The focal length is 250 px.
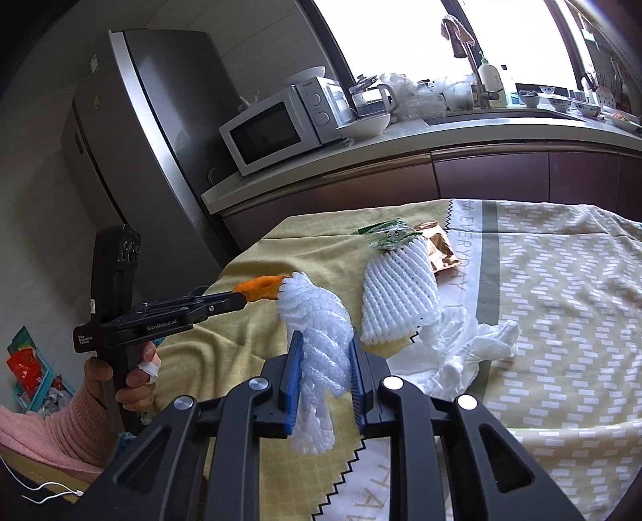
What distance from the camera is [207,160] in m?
0.817

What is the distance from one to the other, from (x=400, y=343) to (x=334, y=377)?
0.396 feet

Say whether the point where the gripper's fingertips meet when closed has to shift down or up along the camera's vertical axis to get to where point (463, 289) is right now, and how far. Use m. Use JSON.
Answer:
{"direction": "up", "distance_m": 0.026}

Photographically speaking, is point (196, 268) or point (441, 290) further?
point (196, 268)

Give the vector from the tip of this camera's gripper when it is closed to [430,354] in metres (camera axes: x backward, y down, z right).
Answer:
(-0.040, 0.022, 0.081)

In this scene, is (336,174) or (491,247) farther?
(336,174)

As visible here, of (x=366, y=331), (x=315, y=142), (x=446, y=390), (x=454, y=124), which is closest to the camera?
(x=446, y=390)

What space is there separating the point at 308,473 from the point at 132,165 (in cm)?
104.0

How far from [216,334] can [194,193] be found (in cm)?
68.7

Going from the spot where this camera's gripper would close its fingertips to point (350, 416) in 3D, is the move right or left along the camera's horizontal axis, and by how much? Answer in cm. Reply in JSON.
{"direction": "right", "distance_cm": 1.9}

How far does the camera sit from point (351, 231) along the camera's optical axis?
0.384 m

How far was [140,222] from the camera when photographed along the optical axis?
84.3 cm

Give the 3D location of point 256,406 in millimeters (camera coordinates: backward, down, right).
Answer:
(-69, 41, -21)

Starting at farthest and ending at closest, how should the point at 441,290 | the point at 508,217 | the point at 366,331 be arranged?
the point at 508,217
the point at 441,290
the point at 366,331

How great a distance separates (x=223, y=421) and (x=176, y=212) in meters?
0.889

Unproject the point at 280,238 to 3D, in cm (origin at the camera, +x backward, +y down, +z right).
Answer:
(-46.6, -7.6, -8.2)

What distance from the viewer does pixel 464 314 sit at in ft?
0.564

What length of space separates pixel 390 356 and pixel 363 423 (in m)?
0.139

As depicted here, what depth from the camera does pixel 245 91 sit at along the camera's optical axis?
0.948m

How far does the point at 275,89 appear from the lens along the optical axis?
880 mm

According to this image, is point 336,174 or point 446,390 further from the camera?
point 336,174

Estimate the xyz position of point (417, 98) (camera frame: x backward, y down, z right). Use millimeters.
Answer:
(-760, -741, 386)

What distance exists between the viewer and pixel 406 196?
589 millimetres

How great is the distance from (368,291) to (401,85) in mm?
1024

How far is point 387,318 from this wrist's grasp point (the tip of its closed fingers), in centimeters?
8.1

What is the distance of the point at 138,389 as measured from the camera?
17.6 cm

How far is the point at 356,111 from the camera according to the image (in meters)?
0.887
